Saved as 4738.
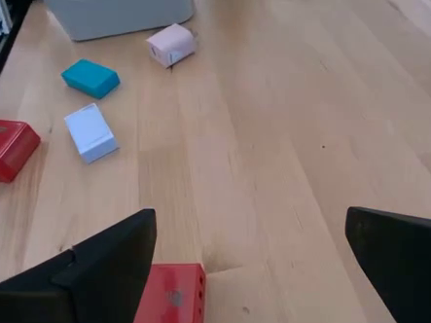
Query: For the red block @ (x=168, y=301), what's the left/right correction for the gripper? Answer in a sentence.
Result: The sideways correction needed to align the end effector with the red block @ (x=168, y=301) is 1.8 in left.
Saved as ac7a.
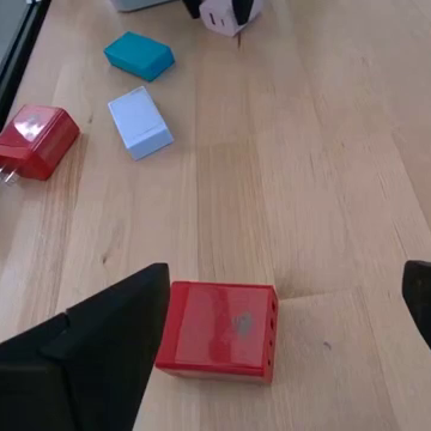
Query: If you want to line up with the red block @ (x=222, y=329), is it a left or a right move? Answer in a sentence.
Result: To grasp the red block @ (x=222, y=329), the jaws have to slide left.
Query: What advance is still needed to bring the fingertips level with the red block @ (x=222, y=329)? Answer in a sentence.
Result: The forward distance from the fingertips along the tool axis to the red block @ (x=222, y=329) is 2.5 in.
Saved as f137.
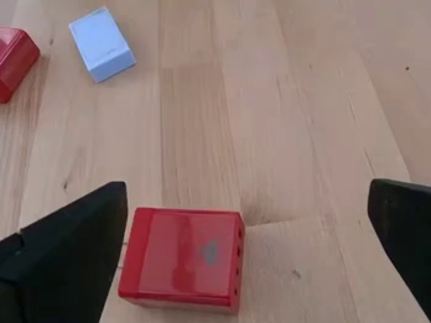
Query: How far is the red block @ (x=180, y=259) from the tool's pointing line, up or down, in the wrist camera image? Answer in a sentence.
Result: In the eye-in-hand camera, the up/down gap between the gripper's aim and the red block @ (x=180, y=259) is 2.7 in down.
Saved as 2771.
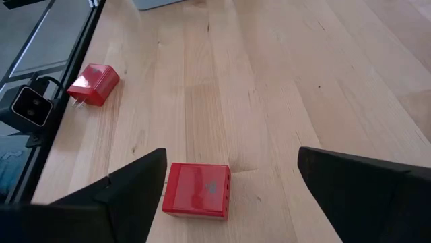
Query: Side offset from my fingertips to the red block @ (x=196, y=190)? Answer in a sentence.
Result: The arm's lateral step to align the jaws with the red block @ (x=196, y=190) is 1.1 in left.
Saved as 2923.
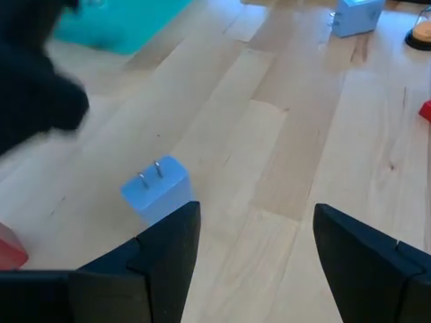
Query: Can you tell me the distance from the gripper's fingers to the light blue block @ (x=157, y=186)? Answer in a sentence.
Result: The straight-line distance between the gripper tips and the light blue block @ (x=157, y=186) is 4.5 in.
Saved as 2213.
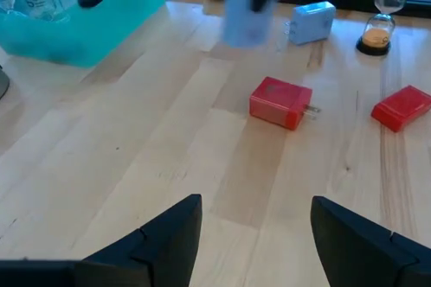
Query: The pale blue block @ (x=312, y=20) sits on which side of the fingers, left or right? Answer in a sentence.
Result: The pale blue block @ (x=312, y=20) lies to the gripper's right.
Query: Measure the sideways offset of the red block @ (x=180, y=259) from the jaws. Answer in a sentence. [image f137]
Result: The left/right displacement of the red block @ (x=180, y=259) relative to the tool tip is 1.1 in left.
